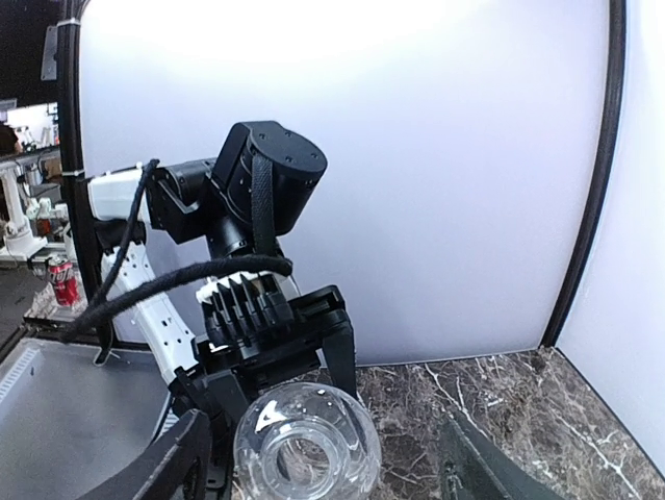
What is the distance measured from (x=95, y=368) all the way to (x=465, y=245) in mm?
747

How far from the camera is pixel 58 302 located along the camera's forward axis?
0.685 meters

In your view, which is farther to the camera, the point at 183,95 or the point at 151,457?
the point at 183,95

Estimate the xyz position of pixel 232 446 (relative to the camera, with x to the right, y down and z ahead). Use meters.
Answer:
(-0.145, 0.287, 0.453)

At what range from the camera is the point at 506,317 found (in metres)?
0.722

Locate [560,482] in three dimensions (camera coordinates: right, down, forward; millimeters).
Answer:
(356, 358, 392)

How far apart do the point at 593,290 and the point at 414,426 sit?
0.503 m

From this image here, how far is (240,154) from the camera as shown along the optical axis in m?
0.227

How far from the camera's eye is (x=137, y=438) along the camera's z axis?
438mm

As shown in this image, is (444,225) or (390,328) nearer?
(444,225)

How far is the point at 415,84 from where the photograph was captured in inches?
20.10

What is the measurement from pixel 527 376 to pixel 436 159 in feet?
1.551

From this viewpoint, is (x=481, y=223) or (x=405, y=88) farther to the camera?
(x=481, y=223)

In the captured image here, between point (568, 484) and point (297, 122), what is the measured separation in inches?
27.87

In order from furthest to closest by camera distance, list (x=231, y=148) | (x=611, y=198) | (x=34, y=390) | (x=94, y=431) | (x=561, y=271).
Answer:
(x=561, y=271) > (x=611, y=198) > (x=34, y=390) > (x=94, y=431) > (x=231, y=148)

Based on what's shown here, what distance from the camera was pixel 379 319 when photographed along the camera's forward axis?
66.9 centimetres

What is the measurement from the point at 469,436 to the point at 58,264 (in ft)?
2.958

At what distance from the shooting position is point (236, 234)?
10.07 inches

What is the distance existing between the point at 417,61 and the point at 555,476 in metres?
0.687

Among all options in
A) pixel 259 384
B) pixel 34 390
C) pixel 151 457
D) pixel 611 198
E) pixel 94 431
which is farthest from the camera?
pixel 611 198

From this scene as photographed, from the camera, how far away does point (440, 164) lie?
1.862 ft

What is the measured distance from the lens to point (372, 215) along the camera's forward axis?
58.7 centimetres

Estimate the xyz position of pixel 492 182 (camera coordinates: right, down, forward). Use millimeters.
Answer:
(290, -121, 593)
